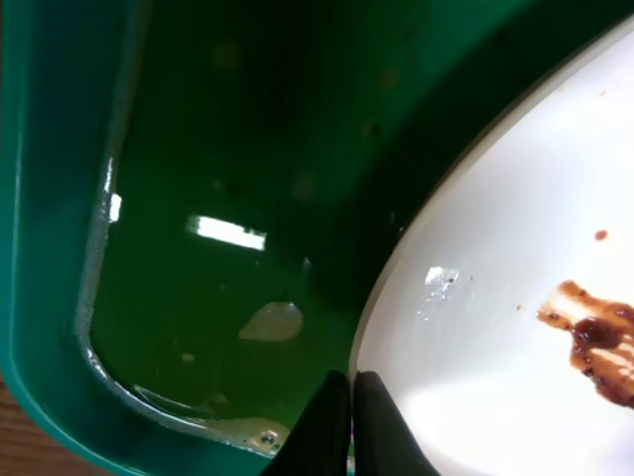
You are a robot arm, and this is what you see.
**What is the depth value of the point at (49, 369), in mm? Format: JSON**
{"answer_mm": 114}

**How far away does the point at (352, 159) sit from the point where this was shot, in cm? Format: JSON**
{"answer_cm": 9.0}

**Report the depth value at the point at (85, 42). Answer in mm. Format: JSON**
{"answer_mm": 78}

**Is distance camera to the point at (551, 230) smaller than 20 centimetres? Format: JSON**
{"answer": true}

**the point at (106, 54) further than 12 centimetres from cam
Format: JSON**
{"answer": false}

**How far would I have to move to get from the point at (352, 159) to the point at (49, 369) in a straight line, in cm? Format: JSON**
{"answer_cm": 9.4}

